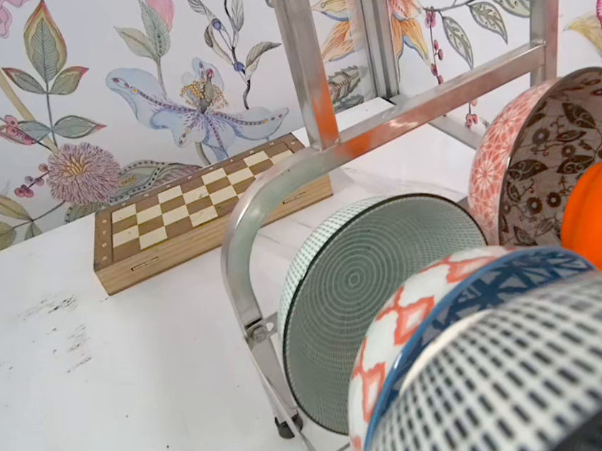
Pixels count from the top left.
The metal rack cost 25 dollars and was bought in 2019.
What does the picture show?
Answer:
It shows patterned bowls in a metal rack, with a checkered wooden box and floral wallpaper behind them.
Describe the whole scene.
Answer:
Several patterned bowls stand on their sides in a metal rack on a worn white surface. A wooden box with a checkered top lies behind the rack. The wall at the back is covered in colourful floral wallpaper.
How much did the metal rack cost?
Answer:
The metal rack cost 25 dollars.
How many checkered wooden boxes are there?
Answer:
There is one checkered wooden box.
Depth ordering question: the surface at 36,79 in front of the surface at 466,85 relative to the camera? Reply YES or NO.
Answer:
NO.
